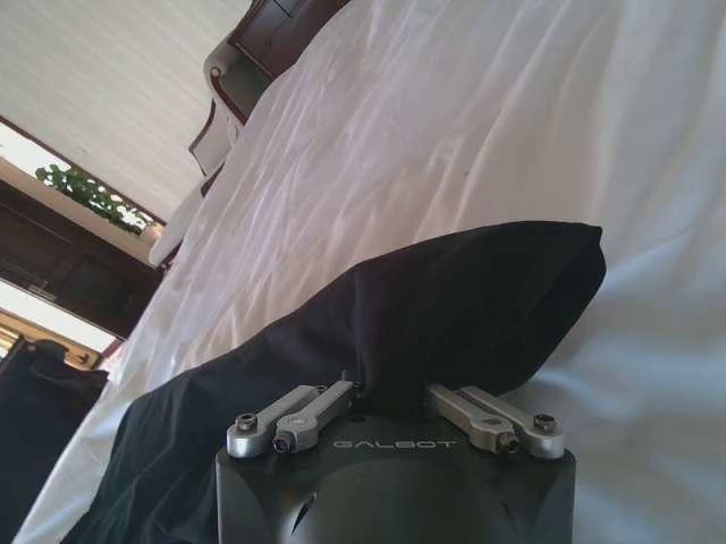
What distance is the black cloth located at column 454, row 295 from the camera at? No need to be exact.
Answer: 18 centimeters.
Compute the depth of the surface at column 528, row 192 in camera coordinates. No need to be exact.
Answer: 28 centimeters.
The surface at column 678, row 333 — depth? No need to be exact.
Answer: 17 centimeters.
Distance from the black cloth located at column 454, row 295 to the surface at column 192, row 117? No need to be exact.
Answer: 401 centimeters.
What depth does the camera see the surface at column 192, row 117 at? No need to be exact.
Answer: 369 centimeters.
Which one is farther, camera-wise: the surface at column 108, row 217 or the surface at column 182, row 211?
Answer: The surface at column 108, row 217.
